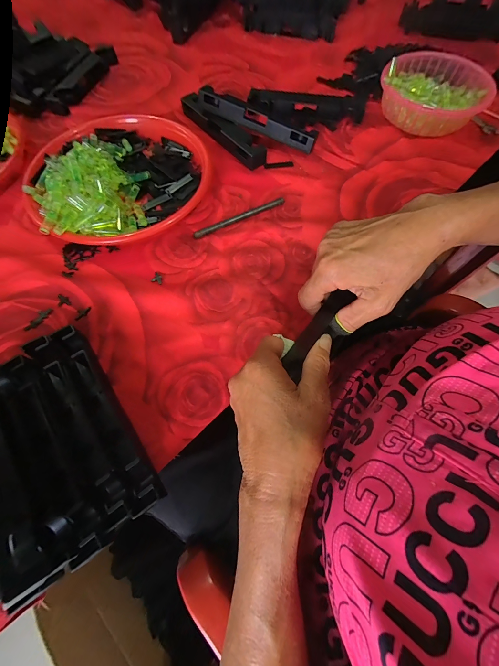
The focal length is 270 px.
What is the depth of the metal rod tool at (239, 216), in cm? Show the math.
Edges: (193, 237), (284, 199)
True size across the view ≈ 13.7 cm
Apparent size = √((284 - 193)² + (237 - 199)²) = 99 px
Distance = focal length · true size / apparent size = 270 · 13.7 / 99 = 37.4 cm
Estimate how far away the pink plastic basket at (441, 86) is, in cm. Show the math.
Edges: (381, 92), (496, 92)
True size across the view ≈ 19.1 cm
Apparent size = 496 - 381 = 115 px
Distance = focal length · true size / apparent size = 270 · 19.1 / 115 = 44.8 cm
